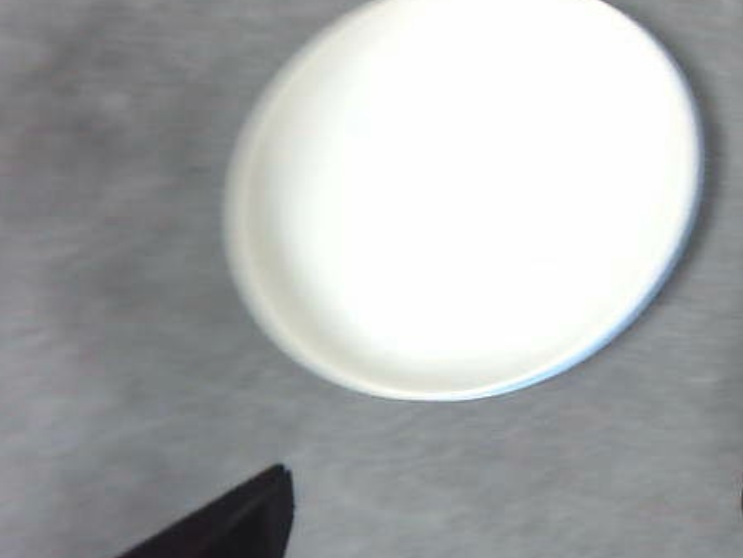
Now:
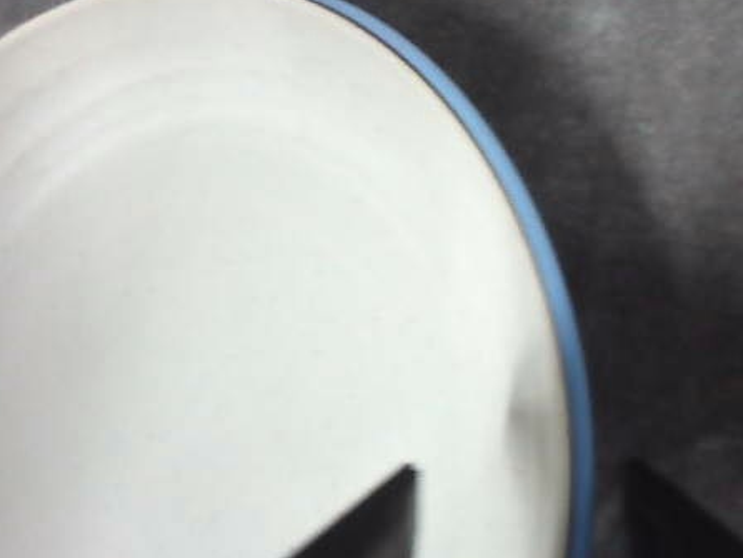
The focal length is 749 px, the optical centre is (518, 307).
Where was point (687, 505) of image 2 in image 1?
on the gripper
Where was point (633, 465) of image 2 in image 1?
on the gripper
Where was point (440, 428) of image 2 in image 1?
[332, 101]
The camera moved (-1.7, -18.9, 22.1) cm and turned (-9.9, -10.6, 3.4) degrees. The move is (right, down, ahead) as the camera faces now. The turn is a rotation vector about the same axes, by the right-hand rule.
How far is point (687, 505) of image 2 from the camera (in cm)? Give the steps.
Match in image 1: it moves with the camera, so can't triangulate
Estimated depth ≈ 10.4 cm
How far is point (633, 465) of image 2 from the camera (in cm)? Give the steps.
Match in image 1: it moves with the camera, so can't triangulate
Estimated depth ≈ 12.0 cm
